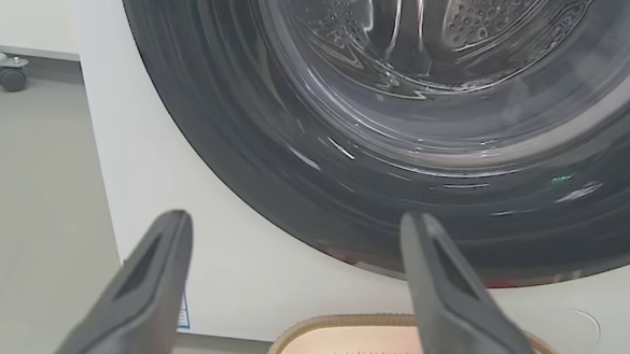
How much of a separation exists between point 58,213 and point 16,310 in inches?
6.53

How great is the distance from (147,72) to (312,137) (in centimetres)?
13.9

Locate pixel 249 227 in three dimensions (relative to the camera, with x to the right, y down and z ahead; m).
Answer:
(-0.060, 0.048, 0.491)

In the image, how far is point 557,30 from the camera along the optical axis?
1.291 ft

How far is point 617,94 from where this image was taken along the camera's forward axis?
1.232 feet

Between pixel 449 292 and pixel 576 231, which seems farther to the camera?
pixel 576 231

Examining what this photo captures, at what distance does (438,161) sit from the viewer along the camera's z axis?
419 mm

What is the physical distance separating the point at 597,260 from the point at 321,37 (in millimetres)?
258

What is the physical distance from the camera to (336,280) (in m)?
0.52

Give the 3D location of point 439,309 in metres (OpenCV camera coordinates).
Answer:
(0.018, 0.019, 0.077)

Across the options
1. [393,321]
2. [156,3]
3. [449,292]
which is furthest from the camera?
[393,321]

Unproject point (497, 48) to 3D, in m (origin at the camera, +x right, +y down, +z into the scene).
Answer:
(0.143, -0.100, 0.411)

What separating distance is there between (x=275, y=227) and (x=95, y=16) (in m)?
0.23

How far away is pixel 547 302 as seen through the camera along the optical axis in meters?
0.52

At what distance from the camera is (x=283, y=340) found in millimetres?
452

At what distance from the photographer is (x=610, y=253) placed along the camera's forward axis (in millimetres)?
374

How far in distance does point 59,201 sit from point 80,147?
128mm

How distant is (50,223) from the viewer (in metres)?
0.73

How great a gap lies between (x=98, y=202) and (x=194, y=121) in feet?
1.45

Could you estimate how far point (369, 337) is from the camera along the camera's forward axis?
0.49 m

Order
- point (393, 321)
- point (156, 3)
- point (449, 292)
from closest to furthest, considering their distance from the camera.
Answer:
point (449, 292), point (156, 3), point (393, 321)

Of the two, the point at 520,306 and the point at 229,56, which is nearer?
the point at 229,56
